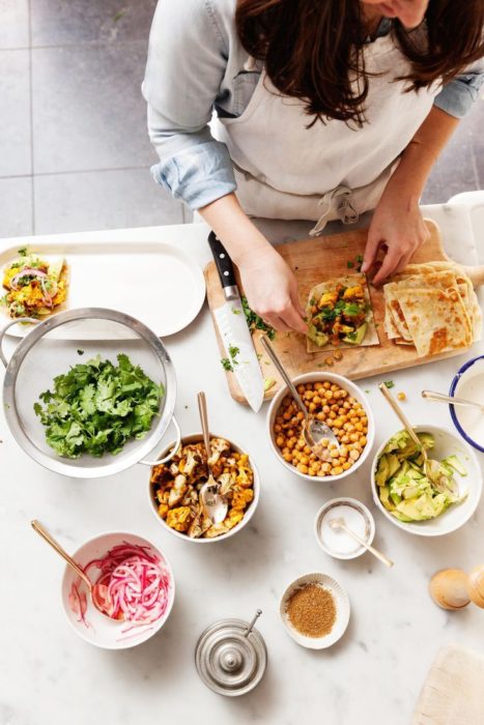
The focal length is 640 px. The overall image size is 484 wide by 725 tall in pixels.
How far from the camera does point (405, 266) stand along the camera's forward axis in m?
1.50

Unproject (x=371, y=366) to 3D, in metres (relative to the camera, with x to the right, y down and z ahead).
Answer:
(0.30, 0.01, 1.46)

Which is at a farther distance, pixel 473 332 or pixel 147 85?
pixel 473 332

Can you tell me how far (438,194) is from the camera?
258cm

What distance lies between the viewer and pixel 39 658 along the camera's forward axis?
1.34 metres

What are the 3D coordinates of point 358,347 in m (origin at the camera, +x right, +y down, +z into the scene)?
(0.27, -0.03, 1.47)

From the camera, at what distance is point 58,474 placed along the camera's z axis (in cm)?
140

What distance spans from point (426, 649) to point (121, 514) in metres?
0.71

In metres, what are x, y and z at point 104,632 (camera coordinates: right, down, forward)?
(-0.28, 0.55, 1.30)

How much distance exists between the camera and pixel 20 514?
140 centimetres

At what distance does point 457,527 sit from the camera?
1.32 metres

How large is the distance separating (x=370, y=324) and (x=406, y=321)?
0.08 m

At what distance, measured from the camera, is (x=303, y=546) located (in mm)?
1397

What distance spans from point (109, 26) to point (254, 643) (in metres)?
2.40

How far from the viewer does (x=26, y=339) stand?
4.37 ft

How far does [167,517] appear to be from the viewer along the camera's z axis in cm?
131

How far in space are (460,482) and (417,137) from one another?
0.76 meters

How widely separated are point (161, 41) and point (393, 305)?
0.76 m

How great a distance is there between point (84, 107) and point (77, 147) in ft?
0.57

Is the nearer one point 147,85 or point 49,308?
point 147,85
